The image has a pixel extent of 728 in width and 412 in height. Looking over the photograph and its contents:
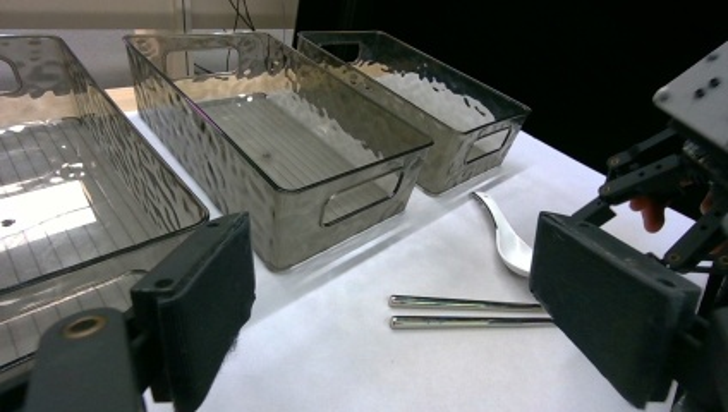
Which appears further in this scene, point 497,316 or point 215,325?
point 497,316

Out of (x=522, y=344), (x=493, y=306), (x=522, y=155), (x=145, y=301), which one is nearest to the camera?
(x=145, y=301)

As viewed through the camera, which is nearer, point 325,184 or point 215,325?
point 215,325

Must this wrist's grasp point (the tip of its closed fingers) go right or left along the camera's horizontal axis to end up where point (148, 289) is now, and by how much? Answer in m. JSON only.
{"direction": "left", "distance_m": 0.048}

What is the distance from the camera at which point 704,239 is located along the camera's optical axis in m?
0.214

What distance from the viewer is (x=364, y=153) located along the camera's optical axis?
1.233ft

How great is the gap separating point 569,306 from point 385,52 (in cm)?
53.4

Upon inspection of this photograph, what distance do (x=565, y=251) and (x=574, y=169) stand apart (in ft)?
1.646

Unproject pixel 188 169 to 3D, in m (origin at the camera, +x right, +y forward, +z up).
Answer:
(-0.153, 0.322, 0.032)

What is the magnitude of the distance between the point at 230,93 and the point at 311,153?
13.9cm

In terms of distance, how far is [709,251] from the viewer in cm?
21.7

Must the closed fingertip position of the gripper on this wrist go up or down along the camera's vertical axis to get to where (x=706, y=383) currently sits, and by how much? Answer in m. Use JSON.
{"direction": "down", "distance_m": 0.019}

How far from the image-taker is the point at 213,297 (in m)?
0.079

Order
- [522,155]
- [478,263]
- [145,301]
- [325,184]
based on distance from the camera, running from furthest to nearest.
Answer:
[522,155] → [478,263] → [325,184] → [145,301]

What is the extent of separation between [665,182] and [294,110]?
0.357m

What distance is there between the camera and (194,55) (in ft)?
1.284

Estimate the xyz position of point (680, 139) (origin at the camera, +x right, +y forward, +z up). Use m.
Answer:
(0.209, 0.243, 0.044)

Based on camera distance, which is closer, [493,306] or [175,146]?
[493,306]

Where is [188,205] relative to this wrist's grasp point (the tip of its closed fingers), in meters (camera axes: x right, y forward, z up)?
(-0.107, 0.092, 0.008)

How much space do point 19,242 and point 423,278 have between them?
275mm

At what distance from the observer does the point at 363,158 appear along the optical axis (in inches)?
14.95

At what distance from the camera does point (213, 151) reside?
27.1cm

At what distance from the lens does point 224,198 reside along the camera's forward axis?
28.5 centimetres

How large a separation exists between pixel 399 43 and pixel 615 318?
1.733 feet

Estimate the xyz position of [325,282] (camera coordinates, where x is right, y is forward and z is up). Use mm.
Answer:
(-28, 271, -56)

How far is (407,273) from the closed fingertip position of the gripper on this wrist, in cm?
19.0

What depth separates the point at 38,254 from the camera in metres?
0.233
